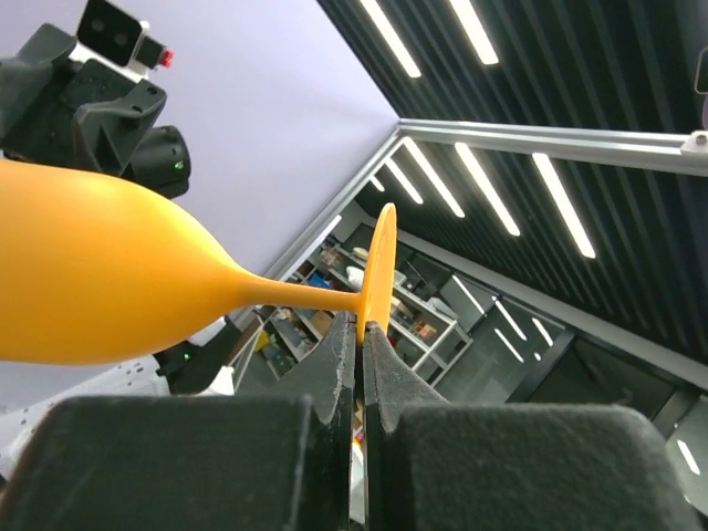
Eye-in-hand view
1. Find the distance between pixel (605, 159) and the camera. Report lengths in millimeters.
around 539 mm
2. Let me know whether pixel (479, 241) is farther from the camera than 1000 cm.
no
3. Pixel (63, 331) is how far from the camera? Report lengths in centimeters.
around 14.0 cm
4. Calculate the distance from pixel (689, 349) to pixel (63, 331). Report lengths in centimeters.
around 418.1 cm
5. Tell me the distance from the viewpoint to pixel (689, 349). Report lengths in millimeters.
around 3314 mm
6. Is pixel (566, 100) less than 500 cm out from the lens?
yes
